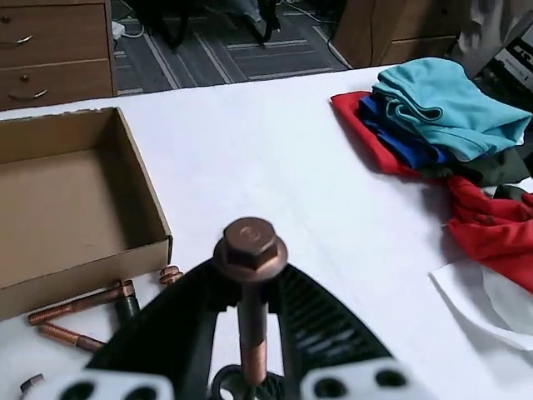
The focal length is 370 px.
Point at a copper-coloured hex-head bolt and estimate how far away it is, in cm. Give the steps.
Position in the image: (171, 272)
Edges: (159, 279), (180, 270)
Span in pixels = sqrt((180 - 159)**2 + (279 - 270)**2) = 23 px
Physical span ~ 1.9 cm
Distance from the camera = focal length * physical span / span in pixels = 370 * 1.9 / 23 = 30.6 cm
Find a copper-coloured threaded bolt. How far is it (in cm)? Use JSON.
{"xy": [51, 331], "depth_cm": 27.6}
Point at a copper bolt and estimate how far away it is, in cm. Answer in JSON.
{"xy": [125, 289], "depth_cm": 29.9}
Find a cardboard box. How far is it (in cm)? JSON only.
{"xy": [84, 227], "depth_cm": 33.6}
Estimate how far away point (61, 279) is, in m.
0.274
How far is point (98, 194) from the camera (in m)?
0.358
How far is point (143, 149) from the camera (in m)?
0.405
